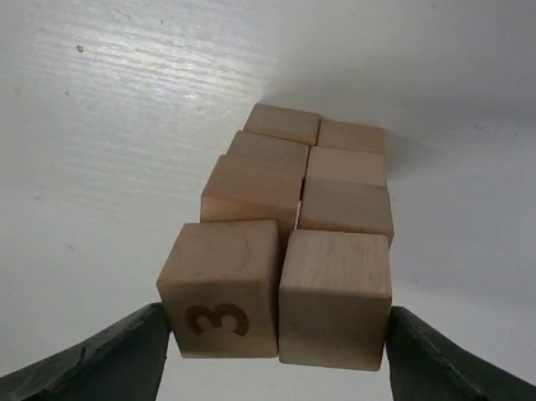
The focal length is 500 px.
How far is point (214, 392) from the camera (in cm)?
34.4
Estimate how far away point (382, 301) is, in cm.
13.1
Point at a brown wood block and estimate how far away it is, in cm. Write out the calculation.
Pixel: (335, 205)
Opposite edges: (302, 201), (391, 215)
Apparent span = √((391 - 302)² + (215 - 201)²) = 90 px
Physical span ≈ 2.9 cm
Depth = focal length × physical span / apparent span = 500 × 2.9 / 90 = 16.1 cm
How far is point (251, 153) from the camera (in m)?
0.184
